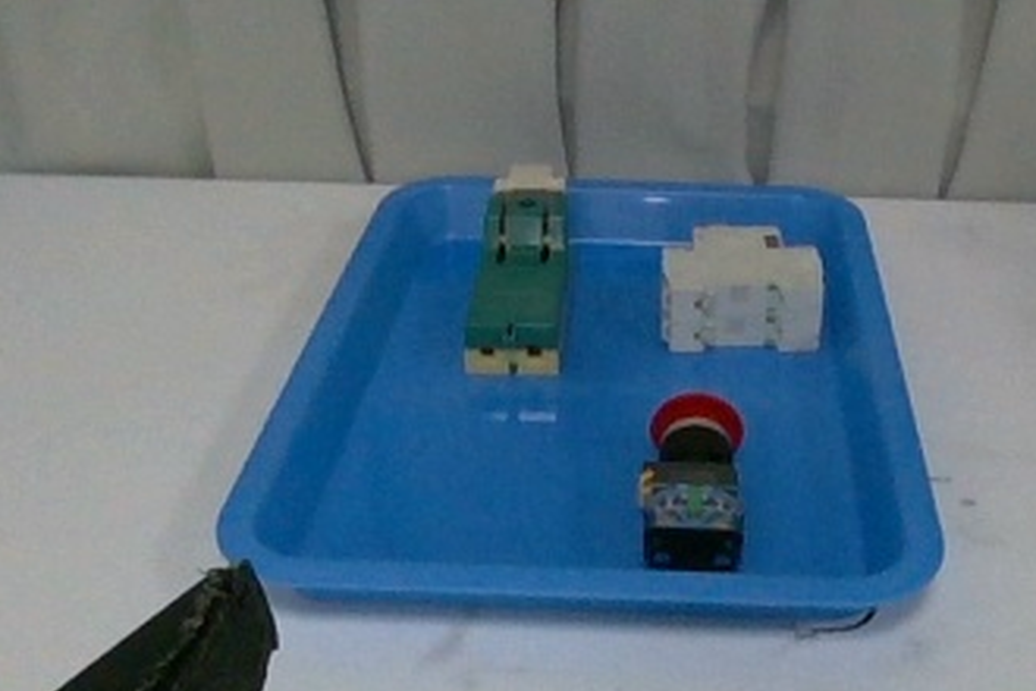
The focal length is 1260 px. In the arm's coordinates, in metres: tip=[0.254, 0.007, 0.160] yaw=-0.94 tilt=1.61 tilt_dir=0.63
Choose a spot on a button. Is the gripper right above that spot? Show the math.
Button: at (698, 475)
Where the gripper would land: below the image
Gap right in the image ≈ 0.018 m
Gap up in the image ≈ 0.313 m
Image right, in the arm's axes = (cos(yaw), sin(yaw)) = (cos(-0.94), sin(-0.94)) = (0.590, -0.808)
Image up, in the arm's axes = (-sin(yaw), cos(yaw)) = (0.808, 0.590)
Move = gap right × image right + gap up × image up = 0.018 × (0.590, -0.808) + 0.313 × (0.808, 0.590) = (0.264, 0.170) m
Target = tip + move = (0.254, 0.007) + (0.264, 0.170) = (0.518, 0.177) m
Distance to move = √(0.264² + 0.170²) = 0.314 m
Lined up (within 0.02 m)? 0.314 ≥ 0.02, so no
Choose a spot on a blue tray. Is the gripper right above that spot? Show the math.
Blue tray: at (397, 491)
Where the gripper would land: below the image
Gap right in the image ≈ -0.104 m
Gap up in the image ≈ 0.345 m
Image right, in the arm's axes = (cos(yaw), sin(yaw)) = (cos(-0.94), sin(-0.94)) = (0.590, -0.808)
Image up, in the arm's axes = (-sin(yaw), cos(yaw)) = (0.808, 0.590)
Move = gap right × image right + gap up × image up = -0.104 × (0.590, -0.808) + 0.345 × (0.808, 0.590) = (0.217, 0.288) m
Target = tip + move = (0.254, 0.007) + (0.217, 0.288) = (0.471, 0.295) m
Distance to move = √(0.217² + 0.288²) = 0.361 m
Lined up (within 0.02 m)? 0.361 ≥ 0.02, so no
